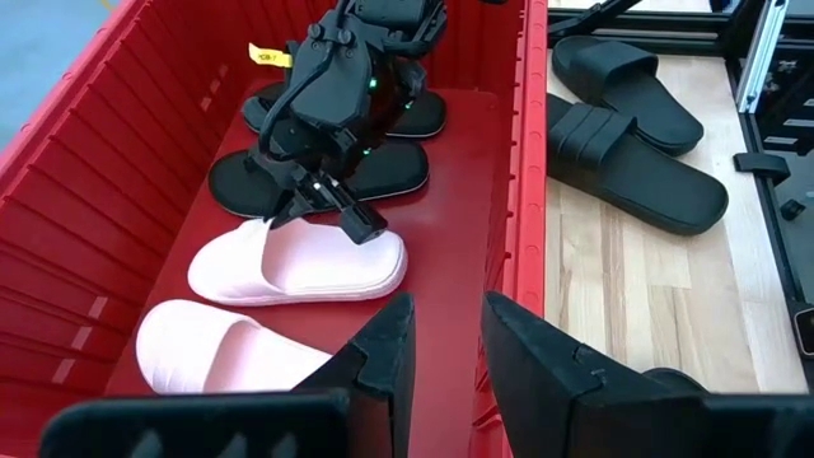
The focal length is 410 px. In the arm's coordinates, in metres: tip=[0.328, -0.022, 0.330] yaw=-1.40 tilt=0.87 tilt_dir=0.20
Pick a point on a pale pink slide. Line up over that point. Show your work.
Pale pink slide: at (298, 262)
Where the gripper would land: (434, 424)
Error right in the image ~ -0.147 m
Error up in the image ~ 0.161 m
Image right, in the arm's axes = (cos(yaw), sin(yaw)) = (cos(-1.40), sin(-1.40)) = (0.170, -0.985)
Image up, in the arm's axes = (-sin(yaw), cos(yaw)) = (0.985, 0.170)
Move = error right * image right + error up * image up = -0.147 * (0.170, -0.985) + 0.161 * (0.985, 0.170) = (0.134, 0.172) m
New position = tip + move = (0.328, -0.022) + (0.134, 0.172) = (0.462, 0.150) m
Length of the move = sqrt(0.134**2 + 0.172**2) = 0.218 m
Lined up already (within 0.02 m)? 0.218 >= 0.02, so no
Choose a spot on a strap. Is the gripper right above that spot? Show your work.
Strap: at (586, 132)
Where the gripper would land: (434, 424)
Error right in the image ~ 0.186 m
Error up in the image ~ 0.305 m
Image right, in the arm's axes = (cos(yaw), sin(yaw)) = (cos(-1.40), sin(-1.40)) = (0.170, -0.985)
Image up, in the arm's axes = (-sin(yaw), cos(yaw)) = (0.985, 0.170)
Move = error right * image right + error up * image up = 0.186 * (0.170, -0.985) + 0.305 * (0.985, 0.170) = (0.332, -0.131) m
New position = tip + move = (0.328, -0.022) + (0.332, -0.131) = (0.660, -0.153) m
Length of the move = sqrt(0.332**2 + (-0.131)**2) = 0.357 m
Lined up (within 0.02 m)? 0.357 >= 0.02, so no
